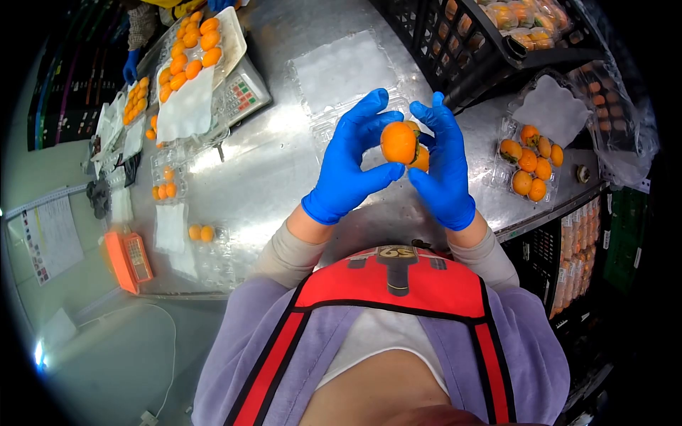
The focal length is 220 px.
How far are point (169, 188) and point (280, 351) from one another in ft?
2.05

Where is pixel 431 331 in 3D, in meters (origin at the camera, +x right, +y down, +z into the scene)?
(0.099, 0.120, 0.176)

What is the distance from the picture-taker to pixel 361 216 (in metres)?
0.47

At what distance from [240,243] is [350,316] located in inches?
17.59

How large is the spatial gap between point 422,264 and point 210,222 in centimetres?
56.0

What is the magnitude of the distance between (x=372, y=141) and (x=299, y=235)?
0.15 meters

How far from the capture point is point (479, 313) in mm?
177

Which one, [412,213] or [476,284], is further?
[412,213]

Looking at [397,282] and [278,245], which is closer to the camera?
[397,282]

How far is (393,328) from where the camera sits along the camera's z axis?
7.52 inches

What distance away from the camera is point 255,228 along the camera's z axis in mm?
537

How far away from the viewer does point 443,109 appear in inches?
7.07

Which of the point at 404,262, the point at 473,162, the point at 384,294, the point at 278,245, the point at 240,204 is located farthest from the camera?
the point at 240,204

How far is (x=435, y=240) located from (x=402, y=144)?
1.015 ft

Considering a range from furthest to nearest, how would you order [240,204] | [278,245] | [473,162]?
[240,204] → [473,162] → [278,245]

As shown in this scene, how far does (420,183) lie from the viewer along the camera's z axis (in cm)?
22.9

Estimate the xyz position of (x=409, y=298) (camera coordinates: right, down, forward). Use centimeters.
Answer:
(8.1, 9.3, 20.4)

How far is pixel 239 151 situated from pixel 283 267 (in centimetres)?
34.5

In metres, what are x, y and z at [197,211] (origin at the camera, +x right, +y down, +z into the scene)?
(-0.402, 0.005, 0.562)

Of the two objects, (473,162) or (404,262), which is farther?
(473,162)

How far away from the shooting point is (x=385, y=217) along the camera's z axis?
1.523ft

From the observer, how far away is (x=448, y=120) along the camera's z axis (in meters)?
0.18

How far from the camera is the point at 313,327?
19.1 centimetres
